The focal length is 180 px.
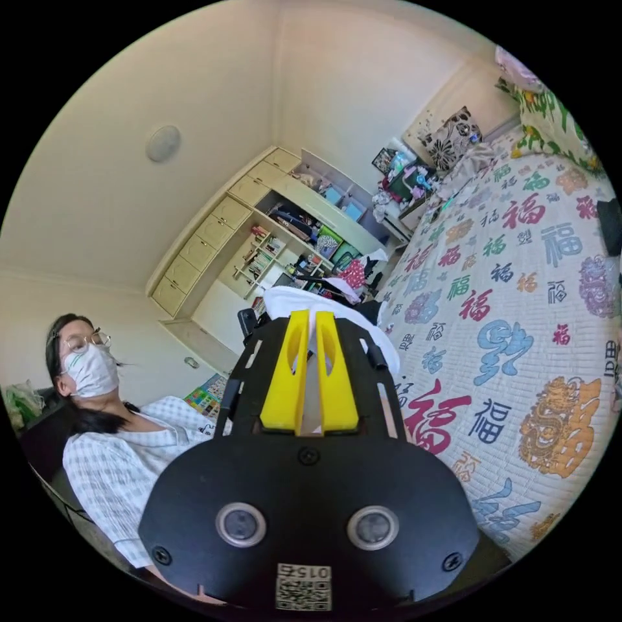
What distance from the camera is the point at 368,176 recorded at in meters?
2.140

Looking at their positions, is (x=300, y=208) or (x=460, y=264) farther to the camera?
(x=300, y=208)

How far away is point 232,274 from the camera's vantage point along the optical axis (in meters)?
3.025

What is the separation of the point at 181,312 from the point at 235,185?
2.272 m

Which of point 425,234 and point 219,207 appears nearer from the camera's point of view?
point 425,234

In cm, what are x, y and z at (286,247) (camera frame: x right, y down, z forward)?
(-47.0, -120.9, 307.7)

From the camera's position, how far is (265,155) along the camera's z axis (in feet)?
7.819

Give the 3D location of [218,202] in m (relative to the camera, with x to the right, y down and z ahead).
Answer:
(-1.553, -1.869, 2.455)

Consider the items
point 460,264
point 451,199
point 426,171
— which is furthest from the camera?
point 426,171

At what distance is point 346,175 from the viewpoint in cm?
235.9

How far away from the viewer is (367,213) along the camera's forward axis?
111.66 inches

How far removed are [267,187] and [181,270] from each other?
190.6 cm

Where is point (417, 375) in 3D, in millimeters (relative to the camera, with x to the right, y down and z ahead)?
(325, 184, 495)

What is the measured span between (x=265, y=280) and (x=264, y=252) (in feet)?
1.617

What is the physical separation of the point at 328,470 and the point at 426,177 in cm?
229.3

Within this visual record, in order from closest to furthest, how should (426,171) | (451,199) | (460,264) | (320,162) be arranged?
(460,264), (451,199), (426,171), (320,162)

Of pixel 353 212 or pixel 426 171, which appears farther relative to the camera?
pixel 353 212

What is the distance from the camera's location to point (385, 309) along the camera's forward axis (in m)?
0.966

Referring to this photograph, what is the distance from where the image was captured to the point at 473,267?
49.8cm

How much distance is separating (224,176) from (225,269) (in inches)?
62.51

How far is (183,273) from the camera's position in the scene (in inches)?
95.99

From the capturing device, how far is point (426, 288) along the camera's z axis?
726mm

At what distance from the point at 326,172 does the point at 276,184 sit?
872mm
